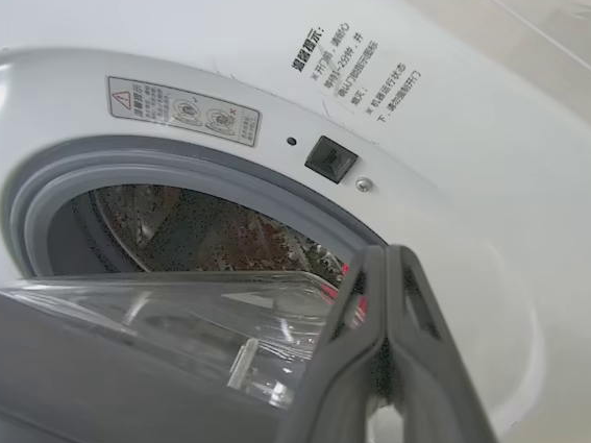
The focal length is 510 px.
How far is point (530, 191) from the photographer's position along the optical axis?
0.709 feet

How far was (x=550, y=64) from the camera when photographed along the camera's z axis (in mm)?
179

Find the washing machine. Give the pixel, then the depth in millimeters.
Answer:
(590, 149), 191 millimeters

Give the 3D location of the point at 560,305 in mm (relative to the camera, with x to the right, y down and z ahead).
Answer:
(140, 46, 260)

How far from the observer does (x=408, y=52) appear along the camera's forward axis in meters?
0.187

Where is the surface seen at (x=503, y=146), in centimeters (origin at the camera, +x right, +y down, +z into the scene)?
(8.8, -3.2, 20.5)

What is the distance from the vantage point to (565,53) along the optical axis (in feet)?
0.590

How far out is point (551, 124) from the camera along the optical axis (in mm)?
190

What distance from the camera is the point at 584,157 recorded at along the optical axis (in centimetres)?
19.5

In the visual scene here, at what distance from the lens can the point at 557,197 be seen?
213 mm

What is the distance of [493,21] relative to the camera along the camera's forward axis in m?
0.175
